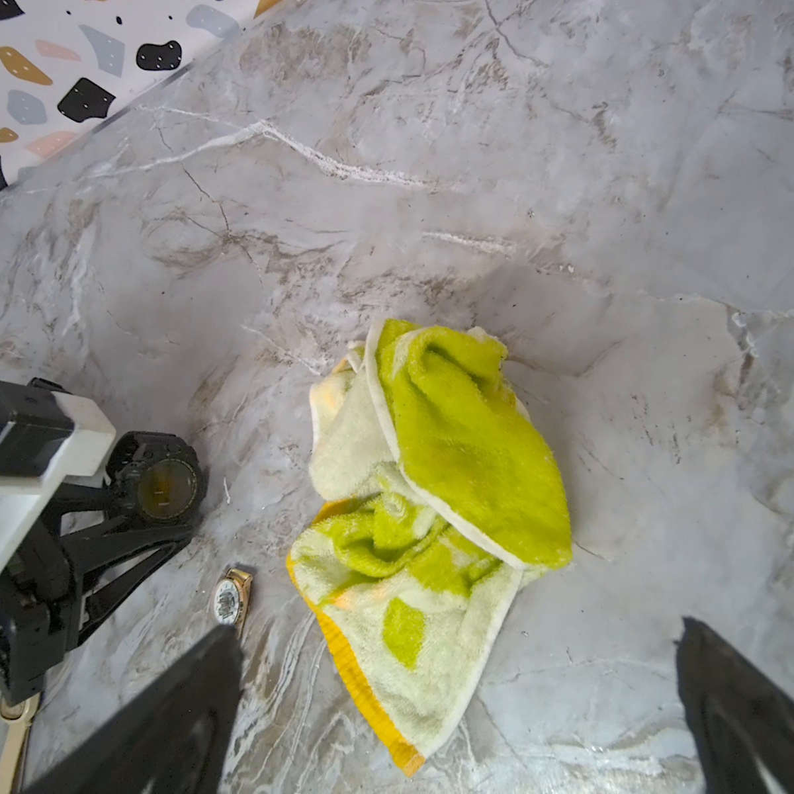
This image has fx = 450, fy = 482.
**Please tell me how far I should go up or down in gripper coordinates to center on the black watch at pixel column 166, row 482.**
down: 0.095 m

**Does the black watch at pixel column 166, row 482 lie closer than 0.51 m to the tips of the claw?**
yes

